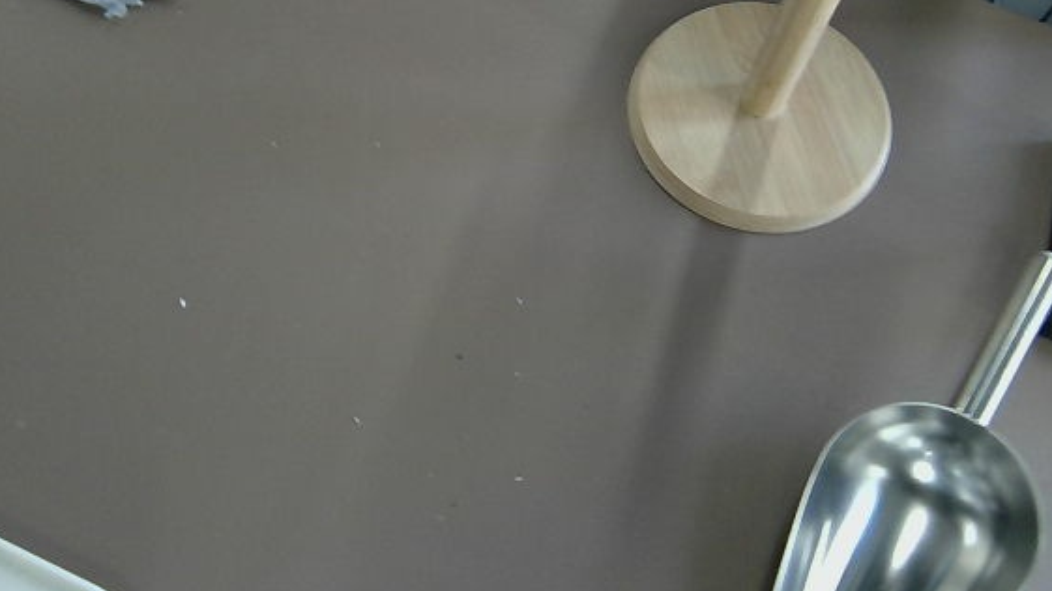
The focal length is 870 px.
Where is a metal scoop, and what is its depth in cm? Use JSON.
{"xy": [910, 550], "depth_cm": 39.1}
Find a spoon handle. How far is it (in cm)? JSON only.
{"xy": [1026, 311], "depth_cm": 40.4}
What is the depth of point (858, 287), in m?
0.47
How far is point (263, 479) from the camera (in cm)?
42.4
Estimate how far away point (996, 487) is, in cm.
39.0
